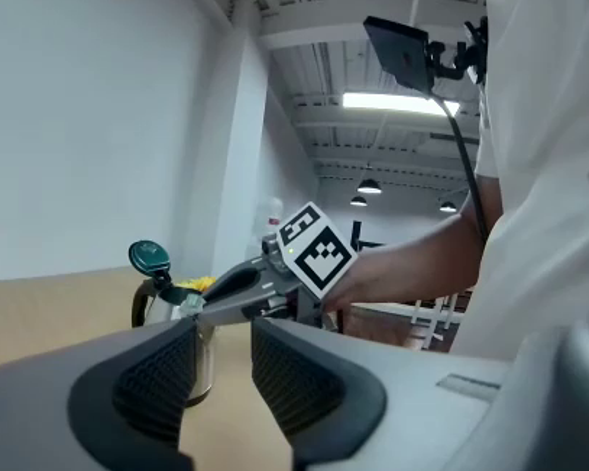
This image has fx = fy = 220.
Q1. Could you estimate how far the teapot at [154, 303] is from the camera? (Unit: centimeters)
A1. 32.0 cm

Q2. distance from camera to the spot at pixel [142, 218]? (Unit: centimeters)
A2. 96.5 cm

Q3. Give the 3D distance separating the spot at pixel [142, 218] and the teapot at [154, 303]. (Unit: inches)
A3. 34.6 in

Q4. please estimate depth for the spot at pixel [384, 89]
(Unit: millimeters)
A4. 2548 mm

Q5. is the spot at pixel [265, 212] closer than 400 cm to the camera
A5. Yep

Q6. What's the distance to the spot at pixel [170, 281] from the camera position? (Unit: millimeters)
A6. 378 mm

